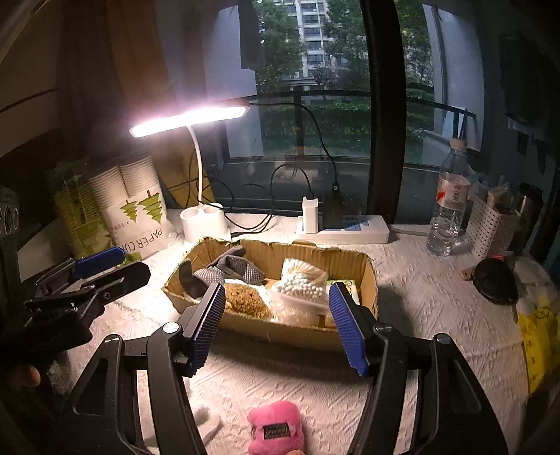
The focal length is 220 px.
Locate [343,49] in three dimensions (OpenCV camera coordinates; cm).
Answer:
(15.6, -42.0, 35.6)

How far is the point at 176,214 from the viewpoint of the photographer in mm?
555

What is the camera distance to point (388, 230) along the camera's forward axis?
38.6 cm

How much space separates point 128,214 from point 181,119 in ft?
0.788

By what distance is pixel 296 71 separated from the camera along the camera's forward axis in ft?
1.361

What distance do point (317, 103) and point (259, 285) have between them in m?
0.425

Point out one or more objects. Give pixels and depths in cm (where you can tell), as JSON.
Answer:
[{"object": "brown sponge", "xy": [245, 303], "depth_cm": 24.9}, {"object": "pink plush toy", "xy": [276, 432]}, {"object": "water bottle", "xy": [447, 210]}, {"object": "power strip", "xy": [342, 229], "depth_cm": 40.3}, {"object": "open cardboard box", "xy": [367, 270], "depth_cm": 27.0}]

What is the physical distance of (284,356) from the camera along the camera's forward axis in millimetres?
226

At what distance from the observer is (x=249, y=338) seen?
25.1 cm

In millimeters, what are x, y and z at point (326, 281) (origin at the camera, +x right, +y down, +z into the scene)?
(68, 72, 281)

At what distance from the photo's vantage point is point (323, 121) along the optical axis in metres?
0.467

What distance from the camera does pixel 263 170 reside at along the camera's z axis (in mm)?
547

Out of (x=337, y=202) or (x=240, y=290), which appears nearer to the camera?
(x=240, y=290)

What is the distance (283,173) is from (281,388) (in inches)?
18.95

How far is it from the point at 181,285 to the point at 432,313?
37.0cm

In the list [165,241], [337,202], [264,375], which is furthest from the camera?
[165,241]

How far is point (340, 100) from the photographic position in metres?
0.430

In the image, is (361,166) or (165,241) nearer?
(165,241)
